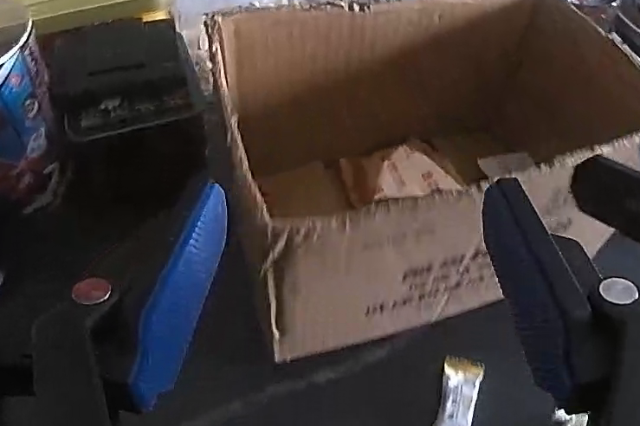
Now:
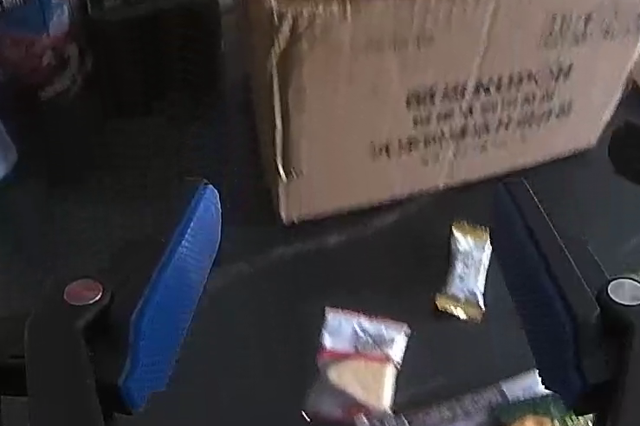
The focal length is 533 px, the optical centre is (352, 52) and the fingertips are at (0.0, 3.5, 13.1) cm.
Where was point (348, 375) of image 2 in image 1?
out of view
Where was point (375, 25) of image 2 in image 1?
[374, 231]
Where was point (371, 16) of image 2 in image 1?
[371, 226]
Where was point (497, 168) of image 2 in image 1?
[490, 299]
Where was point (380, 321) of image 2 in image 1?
out of view
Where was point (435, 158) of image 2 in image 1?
[428, 305]
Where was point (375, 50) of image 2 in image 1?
[373, 248]
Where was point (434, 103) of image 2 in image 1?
[431, 272]
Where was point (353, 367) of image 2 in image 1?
out of view
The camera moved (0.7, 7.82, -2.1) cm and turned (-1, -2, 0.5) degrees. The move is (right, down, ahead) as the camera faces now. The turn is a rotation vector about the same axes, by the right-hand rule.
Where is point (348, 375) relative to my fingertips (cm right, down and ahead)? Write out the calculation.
Match in image 1: out of view, so can't triangulate
Estimated depth ≈ 23.0 cm
Right of the camera ≈ -0.2 cm
Down from the camera ≈ 16.0 cm
Offset = (right, down, depth) − fingertips = (-0.2, 16.0, 23.0) − (0.0, 3.5, 13.1) = (-0.2, 12.5, 9.9) cm
Between the fingers? no
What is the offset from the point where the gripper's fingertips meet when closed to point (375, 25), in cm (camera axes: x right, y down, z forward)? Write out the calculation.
Match in image 1: (374, 231)
Lens distortion: small
Corrected for the turn = (374, 231) rotated by (1, 2, -0.5) degrees = (394, 221)
Parallax in y = 221 − 25 = 196 px
Pixels from centre = 221 − 52 = 169 px
Depth = (focal length × move down − pixels from centre × move ahead) ÷ parallax = (533 × 7.82 − 169 × (-2.1)) ÷ 196 = (4168.06 − (-354.9)) ÷ 196 = 4522.96 ÷ 196 = 23.1 cm
Right of the camera = (x − centre x) × depth ÷ focal length = (375 − 352) × 23.1 ÷ 533 = 1.0 cm
Down from the camera = (y − centre y) × depth ÷ focal length = (25 − 52) × 23.1 ÷ 533 = -1.2 cm
Offset = (right, down, depth) − fingertips = (1.0, -1.2, 23.1) − (0.0, 3.5, 13.1) = (1.0, -4.7, 10.0) cm
Between the fingers? no
